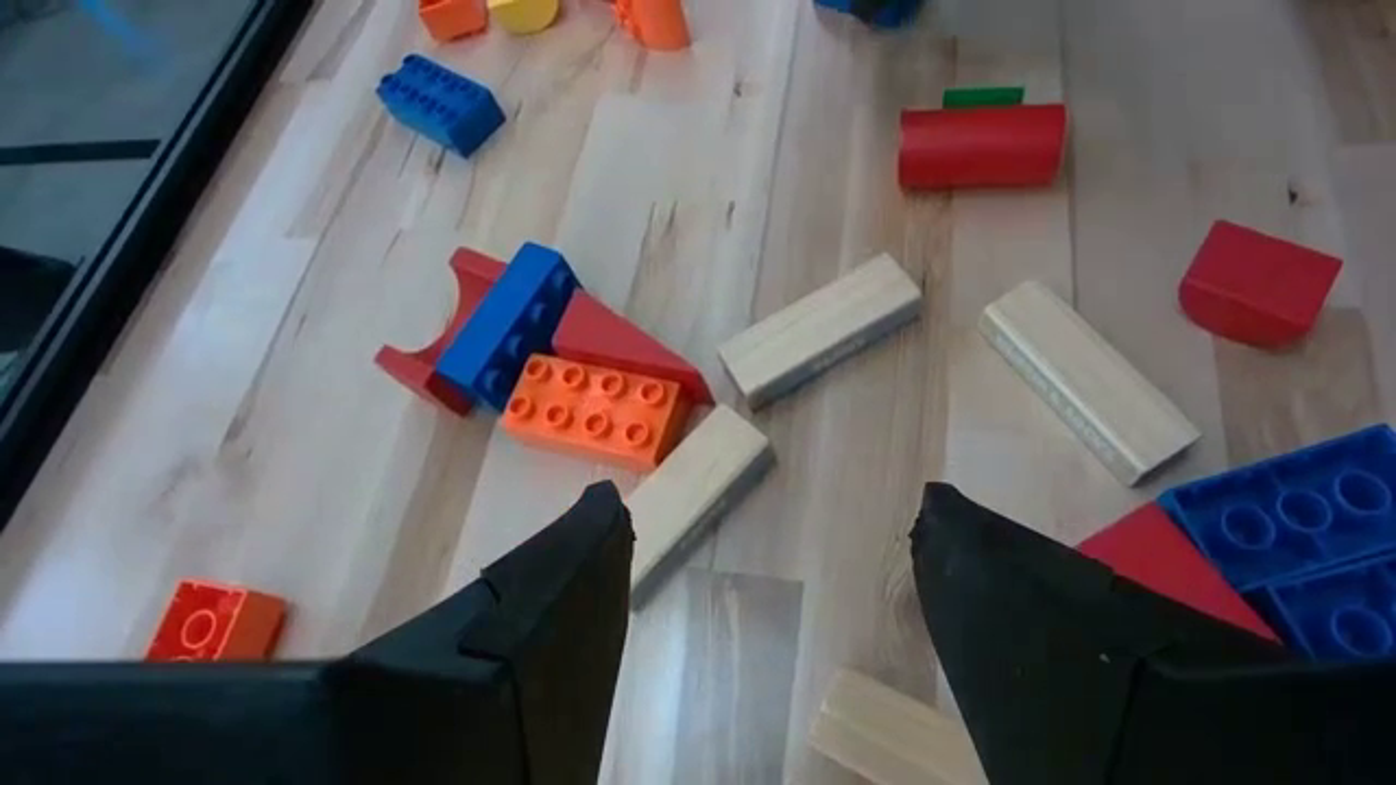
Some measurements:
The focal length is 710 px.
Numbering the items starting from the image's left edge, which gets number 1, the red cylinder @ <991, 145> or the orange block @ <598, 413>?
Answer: The orange block.
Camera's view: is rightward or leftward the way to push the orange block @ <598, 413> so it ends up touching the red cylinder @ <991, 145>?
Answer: Rightward.
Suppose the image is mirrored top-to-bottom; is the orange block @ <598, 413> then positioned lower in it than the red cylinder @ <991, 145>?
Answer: No.
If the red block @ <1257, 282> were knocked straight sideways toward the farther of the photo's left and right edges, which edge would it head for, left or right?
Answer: Left.
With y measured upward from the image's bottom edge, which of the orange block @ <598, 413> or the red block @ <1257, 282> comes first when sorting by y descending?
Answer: The red block.
